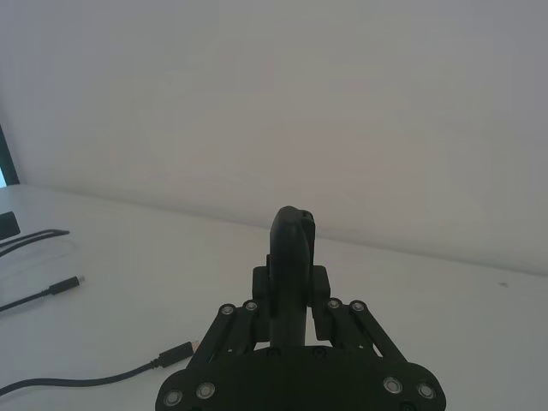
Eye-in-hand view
Which is closer: the spot at pixel 426,280, the spot at pixel 177,360? Answer in a sentence. -> That would be the spot at pixel 177,360.
Tell me how far into the scene the spot at pixel 509,162 sits, measured from the camera. [inches] Tell me briefly. -> 15.7 inches from the camera.
From where this photo was taken, how far away is the spot at pixel 227,390 (inches)? Tell me briefly. -> Roughly 3.9 inches from the viewpoint.
Any idea how far the spot at pixel 229,200 is from the spot at pixel 324,184 (inches)? Tell me briefly. -> Just about 6.5 inches.
